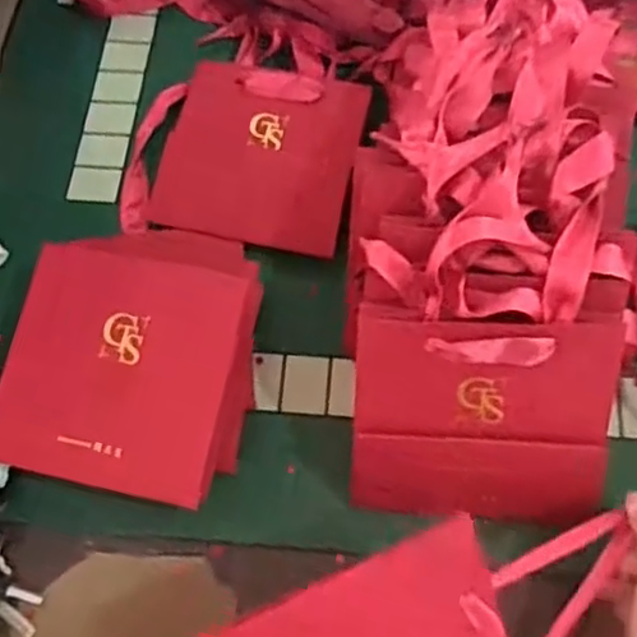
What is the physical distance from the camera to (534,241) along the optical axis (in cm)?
39.7

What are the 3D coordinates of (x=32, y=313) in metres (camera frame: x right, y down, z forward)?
(-0.178, -0.003, 0.467)

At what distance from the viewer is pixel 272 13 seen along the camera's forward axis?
585mm

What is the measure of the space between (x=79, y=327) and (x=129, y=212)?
122 mm

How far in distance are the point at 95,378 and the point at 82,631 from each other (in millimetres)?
153

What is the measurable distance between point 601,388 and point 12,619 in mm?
366

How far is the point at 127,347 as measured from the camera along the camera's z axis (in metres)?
0.458

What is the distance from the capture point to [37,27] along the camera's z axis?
613 mm

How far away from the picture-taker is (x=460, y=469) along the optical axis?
0.436 m

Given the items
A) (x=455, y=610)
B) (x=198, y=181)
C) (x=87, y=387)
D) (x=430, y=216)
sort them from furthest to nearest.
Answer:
(x=198, y=181) → (x=87, y=387) → (x=430, y=216) → (x=455, y=610)

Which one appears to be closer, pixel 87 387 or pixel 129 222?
pixel 87 387

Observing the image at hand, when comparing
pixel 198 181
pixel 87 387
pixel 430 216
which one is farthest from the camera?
pixel 198 181

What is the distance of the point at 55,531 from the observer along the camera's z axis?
476mm

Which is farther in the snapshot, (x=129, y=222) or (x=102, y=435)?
(x=129, y=222)

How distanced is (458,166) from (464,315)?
0.278 feet

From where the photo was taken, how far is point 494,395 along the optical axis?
0.418m

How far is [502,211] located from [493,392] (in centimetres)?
9.9

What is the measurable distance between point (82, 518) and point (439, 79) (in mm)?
351

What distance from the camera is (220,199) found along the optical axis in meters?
0.549

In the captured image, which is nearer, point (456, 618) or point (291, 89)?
point (456, 618)

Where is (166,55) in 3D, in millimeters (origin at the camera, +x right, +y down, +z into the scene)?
(-125, -216, 606)

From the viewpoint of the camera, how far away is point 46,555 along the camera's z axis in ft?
1.548

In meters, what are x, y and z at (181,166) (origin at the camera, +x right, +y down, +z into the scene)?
(-0.101, -0.112, 0.547)
